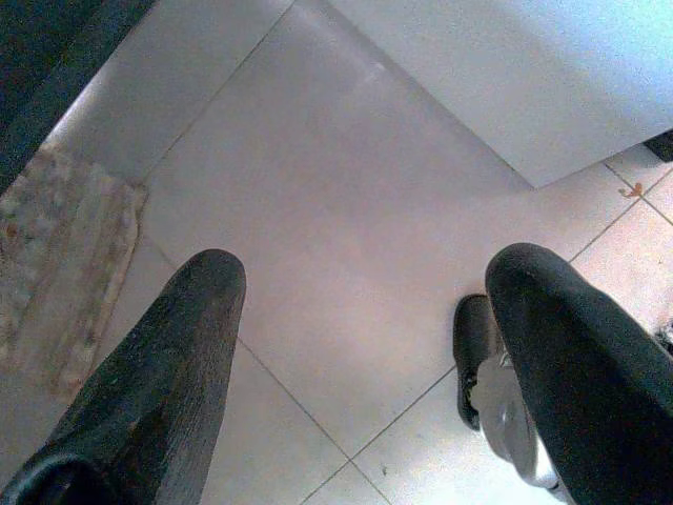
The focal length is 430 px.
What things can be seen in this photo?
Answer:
Two dark gripper fingers, a tiled floor, a worn mat, a dark shoe on someone's foot, a pale flat-sided object and a small orange-brown scrap are in view.
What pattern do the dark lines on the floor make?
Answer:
A grid of large square tiles
dist the point seen at (53, 274) to the surface at (369, 206)? I need it in mm. Just the number.
Answer:
533
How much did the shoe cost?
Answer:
The photo can't show that
please estimate depth for the surface at (555, 376)
I need it in mm. Just the number.
Answer:
75
